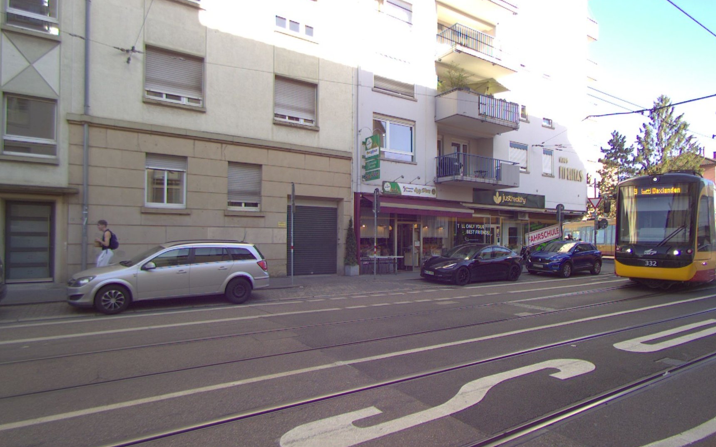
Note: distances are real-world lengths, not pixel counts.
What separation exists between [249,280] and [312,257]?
18.6ft

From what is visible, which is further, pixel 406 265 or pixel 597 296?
pixel 406 265

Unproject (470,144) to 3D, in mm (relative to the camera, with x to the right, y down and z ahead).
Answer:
(6094, -4110, 22129)

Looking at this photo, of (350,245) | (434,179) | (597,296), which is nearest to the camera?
(597,296)

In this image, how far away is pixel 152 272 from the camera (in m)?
9.33

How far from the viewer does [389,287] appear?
13.1 meters

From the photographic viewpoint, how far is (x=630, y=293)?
1054 centimetres

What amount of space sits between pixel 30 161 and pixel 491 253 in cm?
1484

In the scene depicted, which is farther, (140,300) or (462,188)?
(462,188)

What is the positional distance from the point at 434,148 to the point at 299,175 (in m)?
8.88

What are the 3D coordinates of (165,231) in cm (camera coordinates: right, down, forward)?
(-604, 25, 1303)

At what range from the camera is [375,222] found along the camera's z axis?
1830cm

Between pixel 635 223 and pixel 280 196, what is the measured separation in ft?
41.4

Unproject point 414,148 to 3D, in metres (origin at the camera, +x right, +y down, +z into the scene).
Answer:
(2.58, -3.26, 18.54)

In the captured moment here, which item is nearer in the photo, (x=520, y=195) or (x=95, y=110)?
(x=95, y=110)

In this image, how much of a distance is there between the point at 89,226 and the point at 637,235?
1633cm

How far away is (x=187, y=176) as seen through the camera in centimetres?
1345

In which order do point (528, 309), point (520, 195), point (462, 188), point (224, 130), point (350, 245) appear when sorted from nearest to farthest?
point (528, 309) < point (224, 130) < point (350, 245) < point (462, 188) < point (520, 195)

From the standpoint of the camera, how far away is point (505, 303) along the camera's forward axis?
906 cm

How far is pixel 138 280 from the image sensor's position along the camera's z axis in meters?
9.18

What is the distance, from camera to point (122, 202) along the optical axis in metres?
12.5

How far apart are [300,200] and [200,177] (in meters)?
3.78

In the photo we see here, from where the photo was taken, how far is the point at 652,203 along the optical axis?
12.5 m
